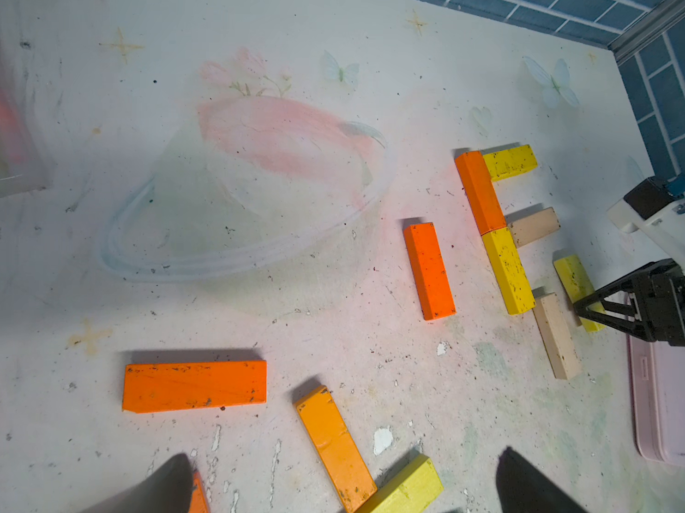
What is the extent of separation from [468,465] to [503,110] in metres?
0.40

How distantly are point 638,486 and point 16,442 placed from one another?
60.5 cm

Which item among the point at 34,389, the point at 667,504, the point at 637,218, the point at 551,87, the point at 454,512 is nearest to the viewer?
the point at 34,389

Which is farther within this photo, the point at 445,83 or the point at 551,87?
the point at 551,87

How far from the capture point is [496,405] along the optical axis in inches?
12.09

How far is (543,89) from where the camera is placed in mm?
475

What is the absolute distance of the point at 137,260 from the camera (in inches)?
8.85

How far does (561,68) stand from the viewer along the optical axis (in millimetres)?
509

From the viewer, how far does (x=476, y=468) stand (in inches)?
11.08

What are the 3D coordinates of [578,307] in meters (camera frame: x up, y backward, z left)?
(-0.058, -0.362, -0.279)

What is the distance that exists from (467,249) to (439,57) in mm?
231

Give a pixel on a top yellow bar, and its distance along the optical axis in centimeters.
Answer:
[510, 162], 38.0 centimeters

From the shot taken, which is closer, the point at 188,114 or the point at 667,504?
the point at 188,114

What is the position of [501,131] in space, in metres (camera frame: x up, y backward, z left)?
(0.150, -0.412, -0.205)

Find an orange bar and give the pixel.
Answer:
(481, 191)

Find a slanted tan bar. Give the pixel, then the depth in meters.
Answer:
(555, 337), 0.342 meters

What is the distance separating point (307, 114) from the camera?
308mm

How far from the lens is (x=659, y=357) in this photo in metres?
0.39

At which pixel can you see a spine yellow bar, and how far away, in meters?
(507, 269), 0.336 meters

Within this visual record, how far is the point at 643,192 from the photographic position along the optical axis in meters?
0.30

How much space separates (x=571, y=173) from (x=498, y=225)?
20.4 cm
